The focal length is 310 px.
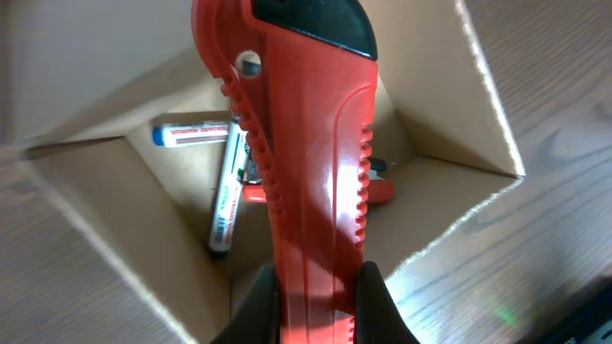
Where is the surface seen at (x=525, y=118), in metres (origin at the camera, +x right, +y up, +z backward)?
(0.200, 0.049, -0.283)

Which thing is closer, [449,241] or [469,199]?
[469,199]

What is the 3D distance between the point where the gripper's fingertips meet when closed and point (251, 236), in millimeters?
150

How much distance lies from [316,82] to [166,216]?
17.0cm

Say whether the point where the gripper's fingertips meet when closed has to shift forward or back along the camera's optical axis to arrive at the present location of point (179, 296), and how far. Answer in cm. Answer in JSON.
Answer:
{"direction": "forward", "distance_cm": 5.7}

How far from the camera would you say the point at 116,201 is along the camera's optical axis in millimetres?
150

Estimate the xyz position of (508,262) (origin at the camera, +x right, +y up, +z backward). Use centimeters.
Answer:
(20.2, -9.1, -31.1)

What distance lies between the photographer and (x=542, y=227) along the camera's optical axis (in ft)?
1.03

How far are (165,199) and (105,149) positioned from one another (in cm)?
5.6

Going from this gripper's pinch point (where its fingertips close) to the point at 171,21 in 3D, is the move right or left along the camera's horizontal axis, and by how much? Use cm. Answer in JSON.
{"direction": "left", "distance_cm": 5.0}

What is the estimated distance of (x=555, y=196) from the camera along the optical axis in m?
0.31

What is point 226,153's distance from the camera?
0.21 metres

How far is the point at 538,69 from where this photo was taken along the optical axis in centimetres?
27.7

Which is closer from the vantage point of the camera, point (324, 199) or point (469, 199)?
point (324, 199)

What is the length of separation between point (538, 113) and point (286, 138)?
0.31 m

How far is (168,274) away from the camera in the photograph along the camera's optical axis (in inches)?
6.17

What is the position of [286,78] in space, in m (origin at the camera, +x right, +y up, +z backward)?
(-0.004, 0.019, -0.062)

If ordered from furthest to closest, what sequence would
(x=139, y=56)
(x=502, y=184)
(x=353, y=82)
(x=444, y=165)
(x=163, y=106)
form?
(x=444, y=165) > (x=163, y=106) > (x=502, y=184) > (x=139, y=56) > (x=353, y=82)

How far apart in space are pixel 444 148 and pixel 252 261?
0.17 metres

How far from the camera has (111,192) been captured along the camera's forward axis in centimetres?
15.0

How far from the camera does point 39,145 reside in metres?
0.12

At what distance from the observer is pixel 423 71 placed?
187 mm

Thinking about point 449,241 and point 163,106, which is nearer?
point 163,106

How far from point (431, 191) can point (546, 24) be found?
0.20 m

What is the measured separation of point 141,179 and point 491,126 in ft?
0.67

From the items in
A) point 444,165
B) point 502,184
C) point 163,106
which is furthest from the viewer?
point 444,165

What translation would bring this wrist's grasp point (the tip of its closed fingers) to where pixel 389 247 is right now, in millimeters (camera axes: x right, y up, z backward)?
(48, -9, -83)
